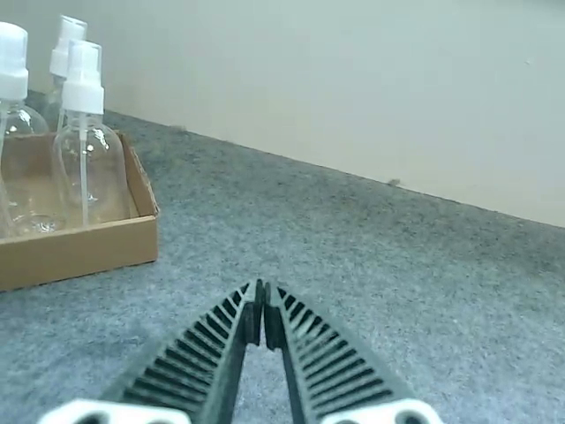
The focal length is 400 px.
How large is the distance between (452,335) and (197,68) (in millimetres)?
379

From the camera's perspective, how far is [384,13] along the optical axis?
380 mm

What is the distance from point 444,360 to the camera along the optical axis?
0.264 m

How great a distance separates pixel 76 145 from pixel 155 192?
12.6 centimetres

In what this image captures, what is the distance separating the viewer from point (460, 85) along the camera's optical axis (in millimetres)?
391

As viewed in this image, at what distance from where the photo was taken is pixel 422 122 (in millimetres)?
418

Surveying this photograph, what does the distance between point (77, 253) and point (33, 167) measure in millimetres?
140

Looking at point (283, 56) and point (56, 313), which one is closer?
point (56, 313)

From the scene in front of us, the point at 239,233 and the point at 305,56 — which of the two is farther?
the point at 305,56

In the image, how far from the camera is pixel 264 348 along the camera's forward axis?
250mm

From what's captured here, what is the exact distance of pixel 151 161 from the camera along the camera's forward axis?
1.393 feet

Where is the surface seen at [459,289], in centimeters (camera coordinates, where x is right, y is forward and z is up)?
(13.5, 32.4, -6.2)

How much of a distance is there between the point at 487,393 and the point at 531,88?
282mm

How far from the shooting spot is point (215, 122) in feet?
1.589

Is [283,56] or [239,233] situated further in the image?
[283,56]

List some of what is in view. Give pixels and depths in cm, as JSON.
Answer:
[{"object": "box wall", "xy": [80, 252], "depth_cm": 26.6}, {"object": "pale wall", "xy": [353, 79], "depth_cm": 41.6}]

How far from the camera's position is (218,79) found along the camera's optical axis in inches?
18.00

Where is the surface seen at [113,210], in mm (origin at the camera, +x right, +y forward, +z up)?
(-129, 288, 2)
